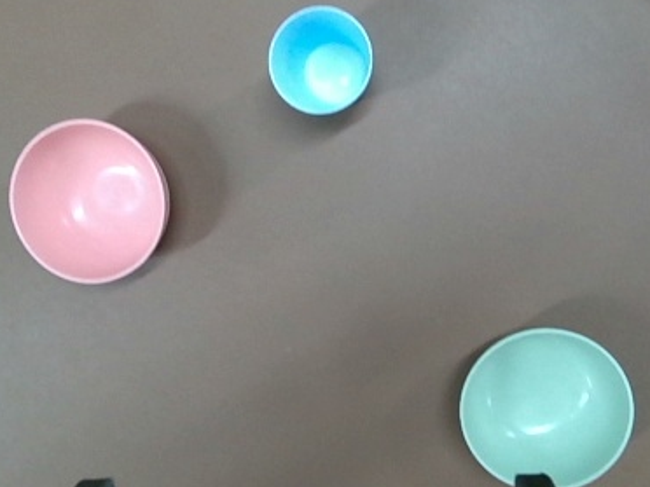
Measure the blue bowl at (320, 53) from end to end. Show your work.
Actual size: about 8.9 cm
Opposite edges: (320, 6), (320, 114)
Size in the image = 114 - 6 = 108 px
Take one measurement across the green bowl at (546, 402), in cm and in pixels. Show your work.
Actual size: about 13.4 cm
Opposite edges: (462, 399), (632, 417)
Size in the image = sqrt((632 - 462)^2 + (417 - 399)^2) = 171 px
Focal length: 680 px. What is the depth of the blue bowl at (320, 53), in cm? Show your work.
Depth = focal length * actual size / size in the image = 680 * 8.9 / 108 = 56.0 cm
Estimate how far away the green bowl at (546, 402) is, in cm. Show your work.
Depth = focal length * actual size / size in the image = 680 * 13.4 / 171 = 53.3 cm
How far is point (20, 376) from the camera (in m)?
0.638
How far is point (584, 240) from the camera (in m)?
0.565
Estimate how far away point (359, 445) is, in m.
0.609
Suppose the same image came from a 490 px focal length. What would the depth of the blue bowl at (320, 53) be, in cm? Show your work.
Depth = focal length * actual size / size in the image = 490 * 8.9 / 108 = 40.4 cm
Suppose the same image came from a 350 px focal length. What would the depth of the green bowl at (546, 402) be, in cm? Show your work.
Depth = focal length * actual size / size in the image = 350 * 13.4 / 171 = 27.4 cm
